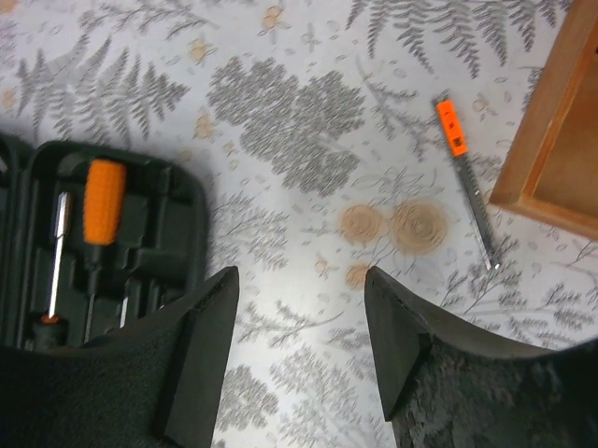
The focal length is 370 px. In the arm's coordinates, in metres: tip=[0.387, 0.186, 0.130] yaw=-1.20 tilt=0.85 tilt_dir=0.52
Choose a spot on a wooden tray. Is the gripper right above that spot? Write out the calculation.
Wooden tray: at (547, 184)
Going straight down, the gripper lands at: (331, 246)
Offset right in the picture ≈ 0.144 m
Offset up in the picture ≈ 0.043 m
Picture right, in the arm's axes = (cos(yaw), sin(yaw)) = (cos(-1.20), sin(-1.20)) = (0.362, -0.932)
Picture up, in the arm's axes = (-sin(yaw), cos(yaw)) = (0.932, 0.362)
Move = offset right × picture right + offset up × picture up = 0.144 × (0.362, -0.932) + 0.043 × (0.932, 0.362) = (0.092, -0.119) m
New position = tip + move = (0.387, 0.186) + (0.092, -0.119) = (0.479, 0.067) m
Distance to move = √(0.092² + (-0.119)²) = 0.150 m
Lined up (within 0.02 m)? 0.150 ≥ 0.02, so no
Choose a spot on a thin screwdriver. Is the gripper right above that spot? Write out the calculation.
Thin screwdriver: at (50, 330)
Going straight down, the gripper lands at: (331, 246)
Offset right in the picture ≈ -0.218 m
Offset up in the picture ≈ -0.067 m
Picture right, in the arm's axes = (cos(yaw), sin(yaw)) = (cos(-1.20), sin(-1.20)) = (0.362, -0.932)
Picture up, in the arm's axes = (-sin(yaw), cos(yaw)) = (0.932, 0.362)
Move = offset right × picture right + offset up × picture up = -0.218 × (0.362, -0.932) + (-0.067) × (0.932, 0.362) = (-0.141, 0.179) m
New position = tip + move = (0.387, 0.186) + (-0.141, 0.179) = (0.246, 0.365) m
Distance to move = √((-0.141)² + 0.179²) = 0.228 m
Lined up (within 0.02 m)? 0.228 ≥ 0.02, so no
